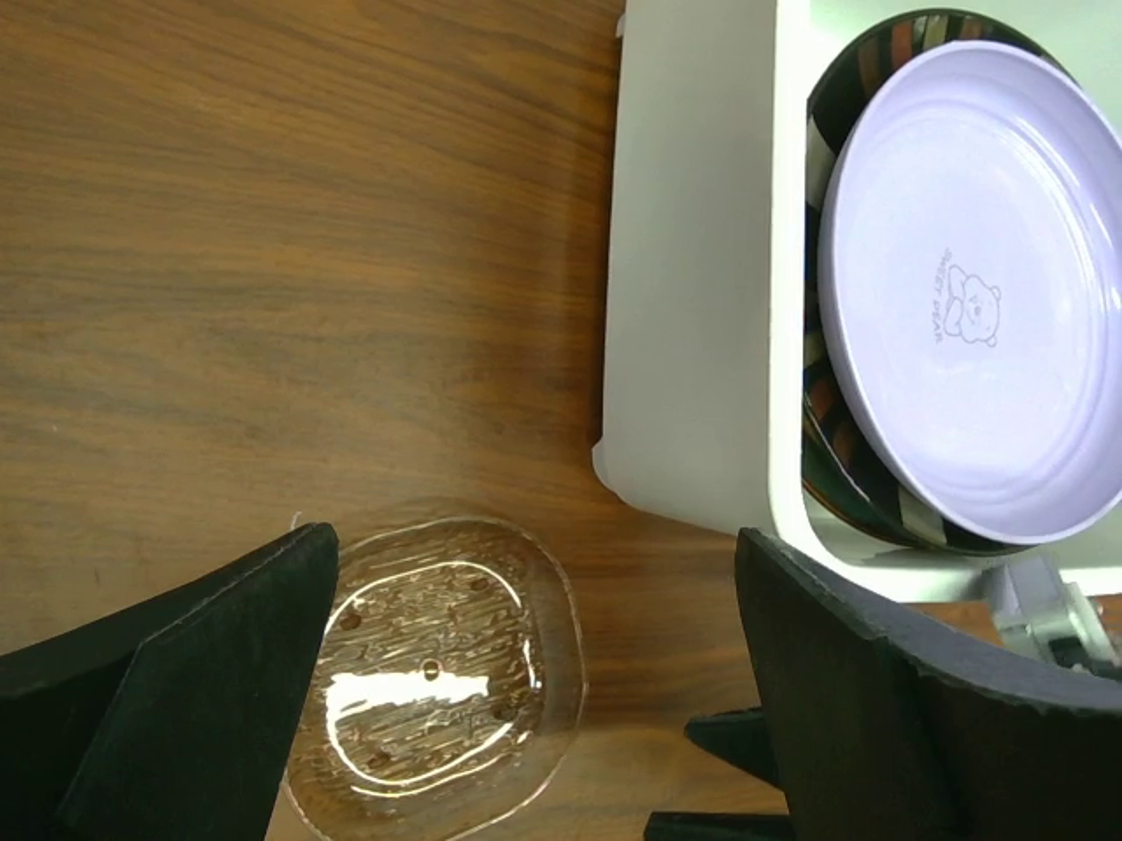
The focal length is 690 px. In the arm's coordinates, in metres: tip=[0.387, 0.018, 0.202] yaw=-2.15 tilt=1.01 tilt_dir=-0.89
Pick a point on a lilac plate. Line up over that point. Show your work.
Lilac plate: pixel (972, 272)
Where the gripper would land: (372, 512)
Gap right in the image ≈ 0.218 m
Gap up in the image ≈ 0.104 m
Image right, in the arm's axes = (cos(yaw), sin(yaw)) = (cos(-2.15), sin(-2.15)) = (-0.547, -0.837)
Image up, in the arm's axes = (-sin(yaw), cos(yaw)) = (0.837, -0.547)
Move = gap right × image right + gap up × image up = 0.218 × (-0.547, -0.837) + 0.104 × (0.837, -0.547) = (-0.032, -0.239) m
Goal = tip + move = (0.387, 0.018) + (-0.032, -0.239) = (0.355, -0.221) m
Distance to move = √((-0.032)² + (-0.239)²) = 0.241 m
Lined up before moving (within 0.02 m)? 0.241 ≥ 0.02, so no
